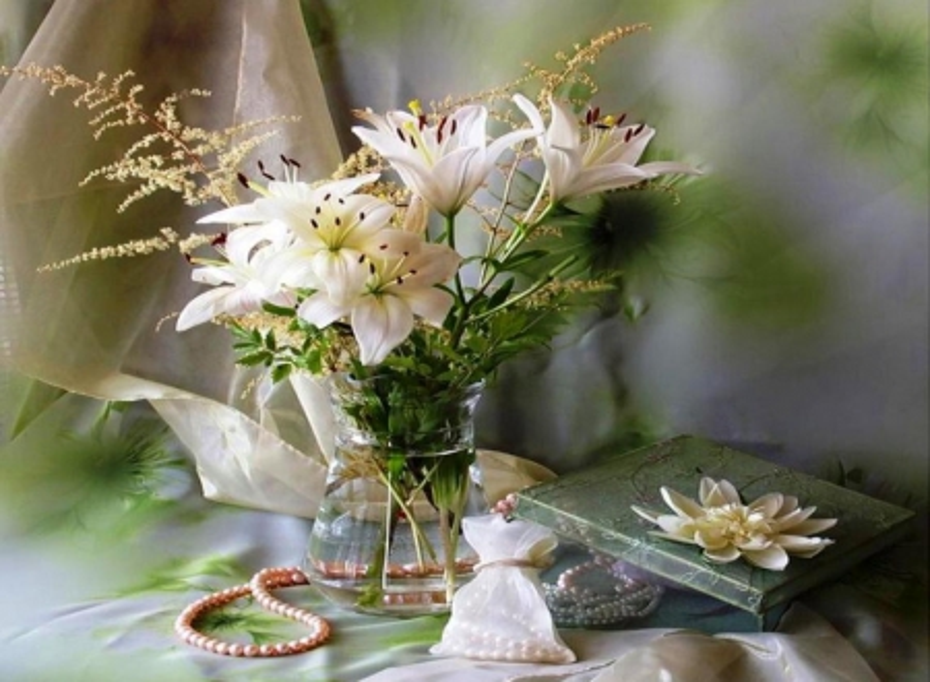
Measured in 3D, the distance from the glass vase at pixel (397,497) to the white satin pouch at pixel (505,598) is 0.4 feet.
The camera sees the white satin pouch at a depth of 4.8 feet.
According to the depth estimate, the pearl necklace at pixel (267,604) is 5.1 feet from the camera.
